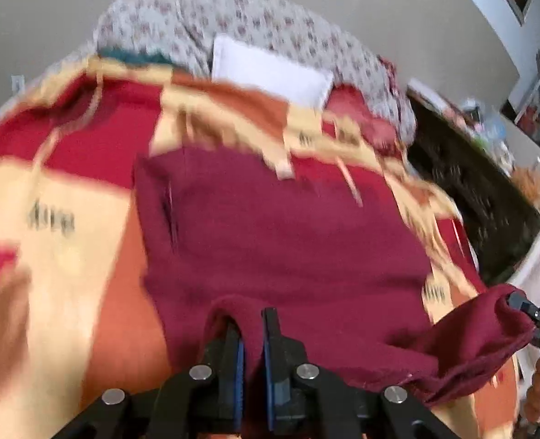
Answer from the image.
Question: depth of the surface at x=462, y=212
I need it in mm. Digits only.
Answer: 1081

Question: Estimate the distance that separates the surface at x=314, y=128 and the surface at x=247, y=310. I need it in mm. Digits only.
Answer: 546

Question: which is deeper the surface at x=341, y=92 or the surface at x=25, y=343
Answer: surface at x=341, y=92

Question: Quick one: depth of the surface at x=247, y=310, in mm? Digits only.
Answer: 111

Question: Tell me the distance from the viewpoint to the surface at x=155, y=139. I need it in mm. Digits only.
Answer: 335

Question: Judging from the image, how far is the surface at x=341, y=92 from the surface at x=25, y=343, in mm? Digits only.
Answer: 1095

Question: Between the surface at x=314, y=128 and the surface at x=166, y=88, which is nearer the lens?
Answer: surface at x=166, y=88

